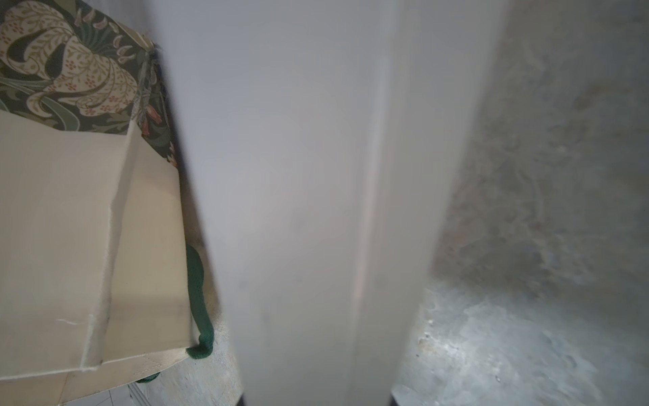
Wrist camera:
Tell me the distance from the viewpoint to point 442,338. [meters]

0.114

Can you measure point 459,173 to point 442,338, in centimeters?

7.6

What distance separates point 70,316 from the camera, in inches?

4.9

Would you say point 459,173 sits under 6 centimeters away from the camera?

No.

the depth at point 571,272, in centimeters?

8.3

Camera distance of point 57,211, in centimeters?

14.6

